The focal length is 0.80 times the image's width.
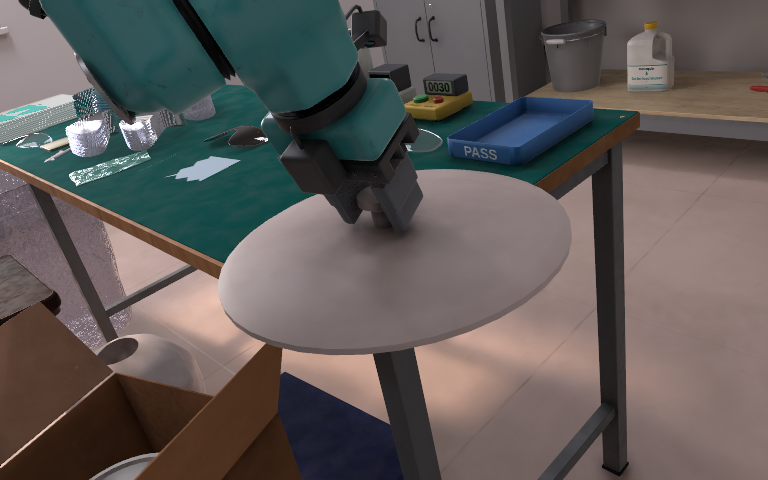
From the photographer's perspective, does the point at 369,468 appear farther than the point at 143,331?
No

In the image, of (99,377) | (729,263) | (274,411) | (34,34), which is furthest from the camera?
(34,34)

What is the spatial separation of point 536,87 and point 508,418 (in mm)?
2245

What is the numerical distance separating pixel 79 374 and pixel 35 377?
0.07 meters

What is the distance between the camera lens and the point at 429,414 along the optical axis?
150.7 cm

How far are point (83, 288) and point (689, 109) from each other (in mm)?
2193

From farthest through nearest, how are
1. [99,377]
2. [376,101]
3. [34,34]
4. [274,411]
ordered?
1. [34,34]
2. [99,377]
3. [274,411]
4. [376,101]

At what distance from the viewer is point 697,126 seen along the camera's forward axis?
2.28 meters

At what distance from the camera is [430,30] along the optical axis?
10.099 feet

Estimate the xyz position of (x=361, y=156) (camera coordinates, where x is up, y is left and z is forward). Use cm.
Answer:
(5.6, 1.5, 41.3)

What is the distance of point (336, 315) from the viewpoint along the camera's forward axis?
41.6 centimetres

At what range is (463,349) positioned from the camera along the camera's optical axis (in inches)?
67.05

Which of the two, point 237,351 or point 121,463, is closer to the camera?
point 121,463

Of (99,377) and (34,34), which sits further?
(34,34)

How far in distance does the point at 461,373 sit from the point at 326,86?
1.33 meters

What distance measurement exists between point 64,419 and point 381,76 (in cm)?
85.6

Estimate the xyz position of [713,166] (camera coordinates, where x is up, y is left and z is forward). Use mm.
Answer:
(287, -1287, 2401)

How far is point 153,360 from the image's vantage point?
136.9 centimetres

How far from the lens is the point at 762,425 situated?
1292mm

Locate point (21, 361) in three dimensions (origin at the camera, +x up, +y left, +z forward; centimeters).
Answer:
(-22.0, 65.5, 111.1)

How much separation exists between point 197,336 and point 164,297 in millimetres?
370

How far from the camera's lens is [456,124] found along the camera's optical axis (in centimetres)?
104.6

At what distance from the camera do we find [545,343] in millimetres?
1659
